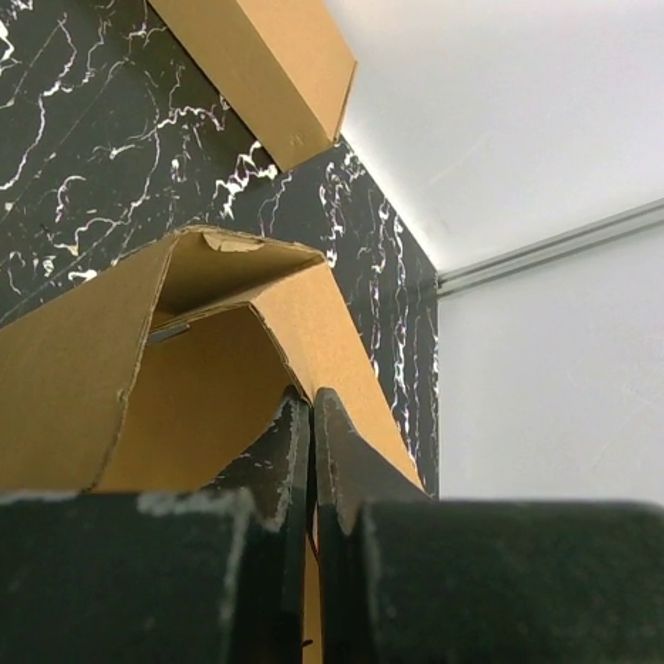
Is the gap between the fingertips and the made-up cardboard box @ (265, 39) smaller than 800 mm? (yes/no)
Answer: yes
